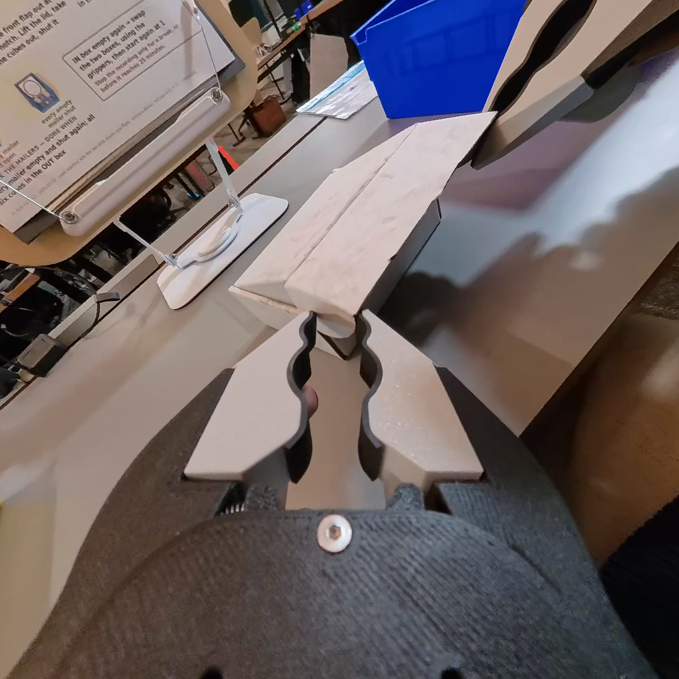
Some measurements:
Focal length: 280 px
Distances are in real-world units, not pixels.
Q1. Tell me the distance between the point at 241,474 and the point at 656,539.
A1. About 19.4 centimeters.

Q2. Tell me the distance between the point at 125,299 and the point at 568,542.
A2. About 62.8 centimeters.

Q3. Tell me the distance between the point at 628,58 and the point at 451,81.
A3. About 25.1 centimeters.

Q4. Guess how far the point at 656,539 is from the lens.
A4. About 13.3 centimeters.

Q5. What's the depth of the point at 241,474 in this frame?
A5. About 6.3 centimeters.

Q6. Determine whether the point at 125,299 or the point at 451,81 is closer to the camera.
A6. The point at 451,81.

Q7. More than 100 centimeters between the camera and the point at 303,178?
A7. Nope.

